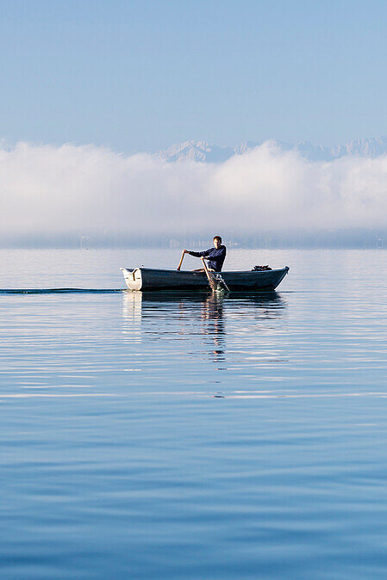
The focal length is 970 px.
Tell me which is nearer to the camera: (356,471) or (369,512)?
(369,512)

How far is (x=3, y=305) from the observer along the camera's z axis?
2011 inches

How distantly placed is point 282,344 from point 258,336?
2.66 metres

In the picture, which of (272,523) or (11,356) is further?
(11,356)

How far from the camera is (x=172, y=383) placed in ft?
72.2

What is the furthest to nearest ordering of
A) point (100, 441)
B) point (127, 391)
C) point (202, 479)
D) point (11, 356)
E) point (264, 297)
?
point (264, 297), point (11, 356), point (127, 391), point (100, 441), point (202, 479)

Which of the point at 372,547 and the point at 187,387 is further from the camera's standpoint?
the point at 187,387

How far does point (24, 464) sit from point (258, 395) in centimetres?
744

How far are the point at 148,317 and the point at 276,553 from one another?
33906mm

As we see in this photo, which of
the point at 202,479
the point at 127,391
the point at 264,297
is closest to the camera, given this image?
the point at 202,479

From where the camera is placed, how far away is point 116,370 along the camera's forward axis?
24.6 meters

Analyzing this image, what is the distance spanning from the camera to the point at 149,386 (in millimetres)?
21403

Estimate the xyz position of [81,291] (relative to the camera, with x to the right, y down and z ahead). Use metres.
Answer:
(-6.71, 0.08, 58.49)

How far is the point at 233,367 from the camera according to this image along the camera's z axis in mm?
25092

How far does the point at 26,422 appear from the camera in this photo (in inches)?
664

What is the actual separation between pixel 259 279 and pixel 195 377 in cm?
3160

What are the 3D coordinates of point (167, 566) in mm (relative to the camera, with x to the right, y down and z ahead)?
(-237, 2557, 8974)

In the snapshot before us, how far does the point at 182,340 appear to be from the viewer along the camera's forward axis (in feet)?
107

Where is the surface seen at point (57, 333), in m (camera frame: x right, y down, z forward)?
(-4.93, 1.58, 35.42)

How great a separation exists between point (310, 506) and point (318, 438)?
4187 mm

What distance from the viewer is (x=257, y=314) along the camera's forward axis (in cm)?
4417

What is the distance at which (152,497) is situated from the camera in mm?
11599

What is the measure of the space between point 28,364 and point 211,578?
17885 millimetres
